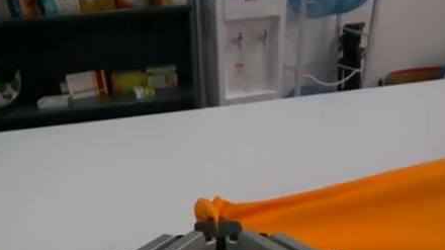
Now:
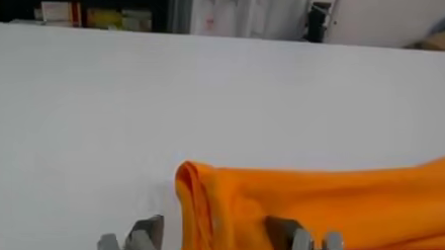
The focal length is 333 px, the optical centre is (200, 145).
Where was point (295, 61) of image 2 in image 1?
[382, 120]
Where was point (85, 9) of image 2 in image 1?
[109, 74]
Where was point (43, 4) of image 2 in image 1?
[68, 77]
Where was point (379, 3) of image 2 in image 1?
[417, 12]
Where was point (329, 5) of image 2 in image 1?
[362, 25]
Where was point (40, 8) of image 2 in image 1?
[66, 82]
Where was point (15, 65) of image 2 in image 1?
[15, 201]
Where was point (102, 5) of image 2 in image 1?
[126, 68]
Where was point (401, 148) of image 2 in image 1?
out of view
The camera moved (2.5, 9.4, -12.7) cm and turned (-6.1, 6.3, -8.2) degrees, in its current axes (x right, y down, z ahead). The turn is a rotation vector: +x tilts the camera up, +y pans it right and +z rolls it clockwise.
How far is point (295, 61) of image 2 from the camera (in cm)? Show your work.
Match in image 1: (382, 120)
Lens distortion: small
With the camera's turn undone = (382, 120) rotated by (6.1, -6.3, 8.2) degrees = (343, 109)
Shift in x = 343 − 295 = 48 px
Pixels from centre = 343 − 200 = 143 px
Depth = (focal length × move right − pixels from centre × move ahead) ÷ shift = (333 × 2.5 − 143 × (-12.7)) ÷ 48 = (832.5 − (-1816.1)) ÷ 48 = 2648.6 ÷ 48 = 55.2 cm
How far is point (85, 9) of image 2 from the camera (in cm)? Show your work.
Match in image 1: (109, 74)
Lens distortion: small
With the camera's turn undone = (109, 74) rotated by (6.1, -6.3, 8.2) degrees = (79, 17)
Shift in y = 17 − 9 = 8 px, too small to triangulate
Estimated depth ≈ 167.7 cm
